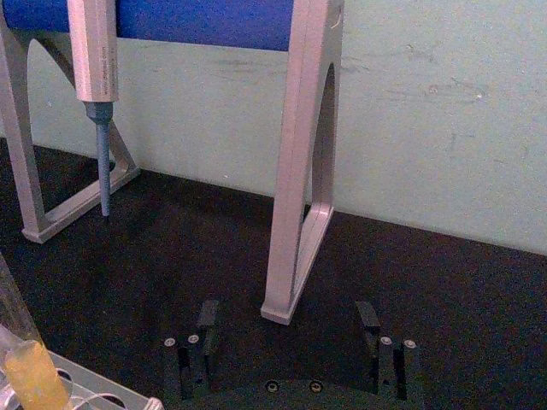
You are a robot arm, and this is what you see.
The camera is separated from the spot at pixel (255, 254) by 35 cm.
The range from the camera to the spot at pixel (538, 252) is 36 cm.
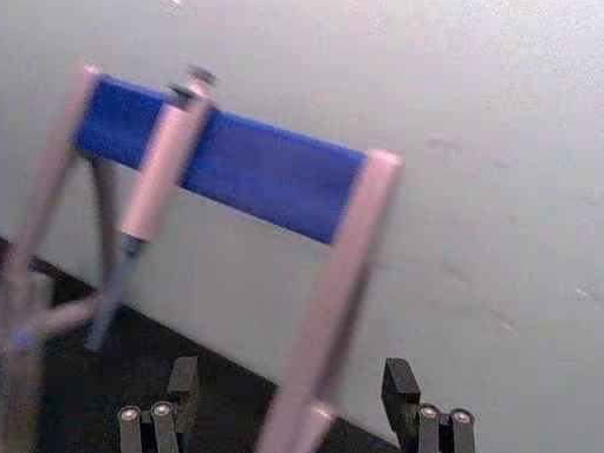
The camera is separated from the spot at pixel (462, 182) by 41 cm.
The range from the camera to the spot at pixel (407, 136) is 42 cm.
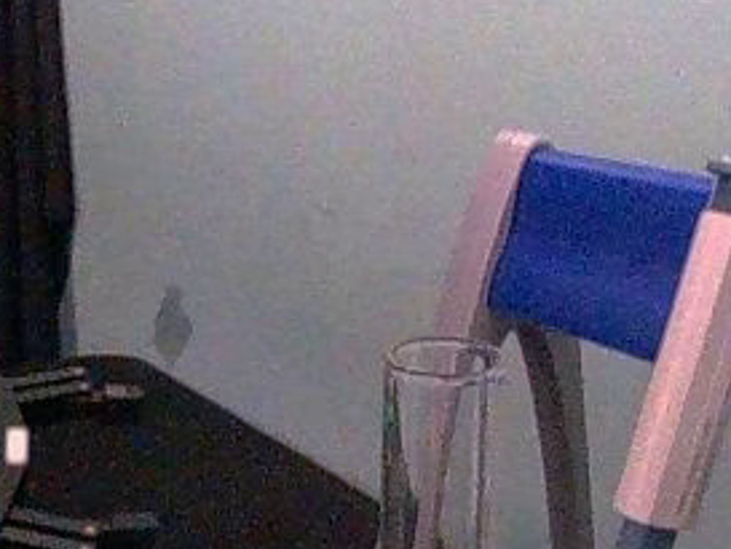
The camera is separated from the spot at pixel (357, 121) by 69 cm.
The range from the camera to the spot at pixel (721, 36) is 47 cm.
